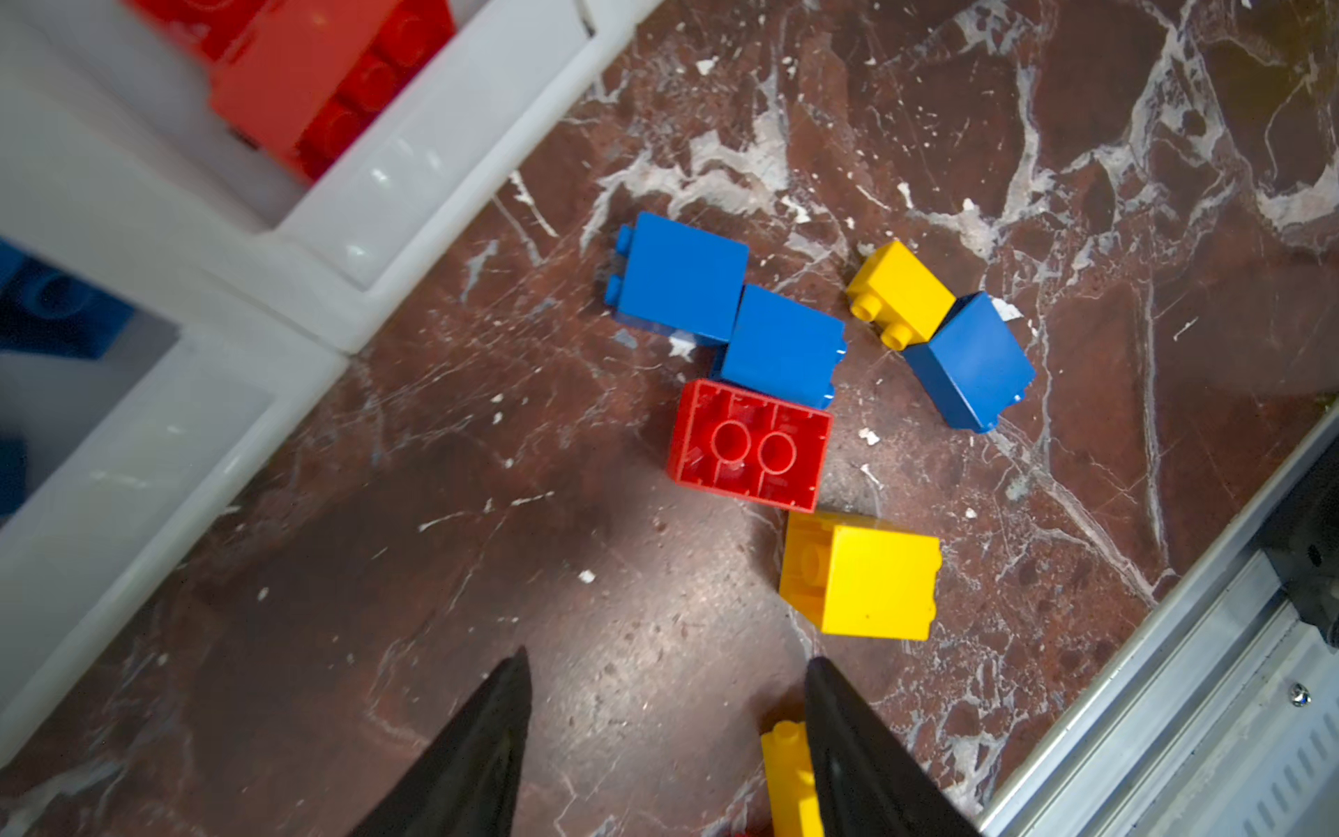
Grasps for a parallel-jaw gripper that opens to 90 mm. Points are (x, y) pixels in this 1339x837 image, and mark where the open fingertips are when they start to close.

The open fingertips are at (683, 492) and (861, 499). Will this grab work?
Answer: No

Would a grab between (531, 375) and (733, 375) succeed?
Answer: No

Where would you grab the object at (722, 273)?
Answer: [[686, 502], [766, 250]]

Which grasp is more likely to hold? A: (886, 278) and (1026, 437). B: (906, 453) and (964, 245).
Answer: B

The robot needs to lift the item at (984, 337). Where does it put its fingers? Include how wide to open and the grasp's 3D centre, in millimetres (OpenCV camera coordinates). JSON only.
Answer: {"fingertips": [[892, 393], [976, 280]], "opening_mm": 57, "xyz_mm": [106, -29, 186]}

